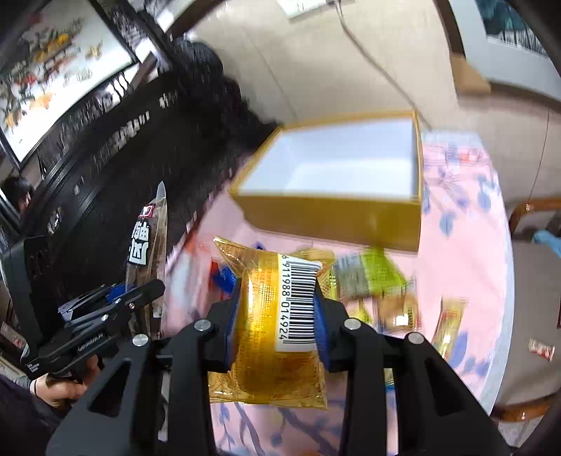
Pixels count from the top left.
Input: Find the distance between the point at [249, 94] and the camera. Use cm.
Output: Maybe 57.6 centimeters.
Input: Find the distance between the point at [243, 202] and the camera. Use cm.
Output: Maybe 38.9 centimeters.
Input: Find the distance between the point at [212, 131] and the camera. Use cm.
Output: Maybe 60.8 centimeters.
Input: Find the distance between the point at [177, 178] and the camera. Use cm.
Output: Maybe 53.5 centimeters.
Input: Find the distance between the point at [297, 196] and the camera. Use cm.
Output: Maybe 29.4 centimeters.
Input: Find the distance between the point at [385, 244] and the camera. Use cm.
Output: Maybe 29.2 centimeters.
